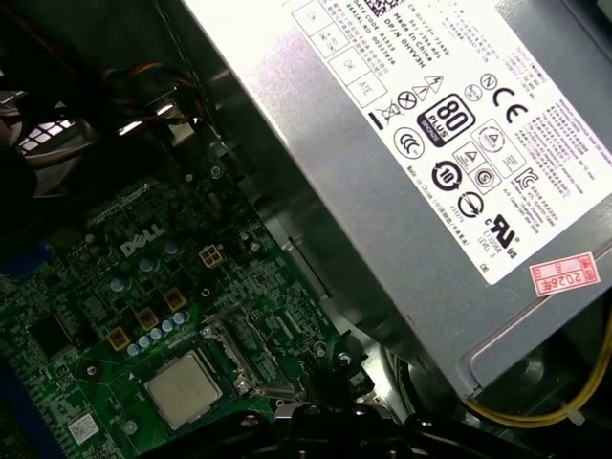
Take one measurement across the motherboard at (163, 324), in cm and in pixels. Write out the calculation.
True size ≈ 15.9 cm
Opposite edges: (34, 403), (282, 252)
Size in the image = √((282 - 34)² + (403 - 252)²) = 290 px
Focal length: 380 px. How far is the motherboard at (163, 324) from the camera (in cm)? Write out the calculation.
Distance = focal length × true size / size in the image = 380 × 15.9 / 290 = 20.8 cm
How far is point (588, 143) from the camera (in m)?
0.09
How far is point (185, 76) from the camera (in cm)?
15.3
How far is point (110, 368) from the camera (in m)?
0.21
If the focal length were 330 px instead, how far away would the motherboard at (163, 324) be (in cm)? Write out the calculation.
Distance = focal length × true size / size in the image = 330 × 15.9 / 290 = 18.1 cm
